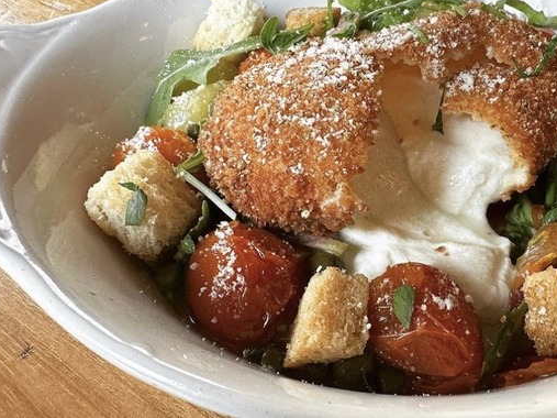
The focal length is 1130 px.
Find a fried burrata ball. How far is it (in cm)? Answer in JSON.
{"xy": [341, 106], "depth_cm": 25.0}
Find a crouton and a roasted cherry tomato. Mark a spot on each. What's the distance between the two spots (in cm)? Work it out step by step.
Crouton: at (158, 207), depth ≈ 25.1 cm
Roasted cherry tomato: at (426, 329), depth ≈ 23.1 cm
Difference across the image ≈ 6.4 cm
Depth difference = 25.1 - 23.1 = 2.0 cm
Total distance = √(difference across the image² + depth difference²) = √(6.4² + 2.0²) = 6.7 cm
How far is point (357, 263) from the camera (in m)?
0.253
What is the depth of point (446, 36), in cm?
26.4
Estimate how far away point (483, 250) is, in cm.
25.5
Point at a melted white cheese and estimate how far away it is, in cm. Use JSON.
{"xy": [434, 196], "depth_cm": 26.8}
